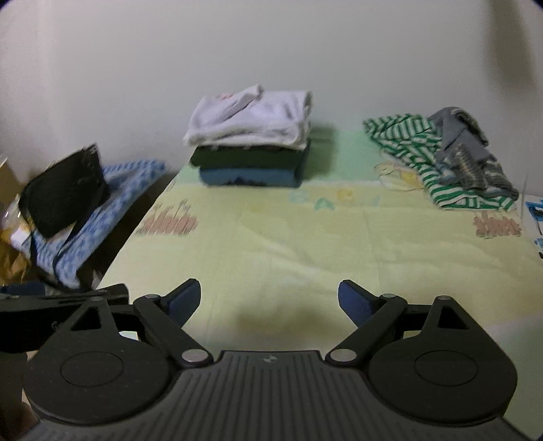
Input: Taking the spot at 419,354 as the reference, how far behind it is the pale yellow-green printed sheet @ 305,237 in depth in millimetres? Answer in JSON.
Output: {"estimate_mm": 333}
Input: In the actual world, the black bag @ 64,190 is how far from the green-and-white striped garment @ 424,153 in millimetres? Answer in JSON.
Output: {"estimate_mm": 849}
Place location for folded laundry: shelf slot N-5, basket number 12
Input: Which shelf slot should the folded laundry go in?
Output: Slot N-5
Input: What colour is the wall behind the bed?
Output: Pale grey or white
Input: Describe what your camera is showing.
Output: Your black gripper is facing a bed with a pale printed sheet, with a stack of folded fabrics and some crumpled cloth near the wall at the far side.
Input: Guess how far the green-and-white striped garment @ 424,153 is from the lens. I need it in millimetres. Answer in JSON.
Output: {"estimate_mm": 447}
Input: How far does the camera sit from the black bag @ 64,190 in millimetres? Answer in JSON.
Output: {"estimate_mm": 482}
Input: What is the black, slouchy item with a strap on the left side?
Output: It looks like a black bag.
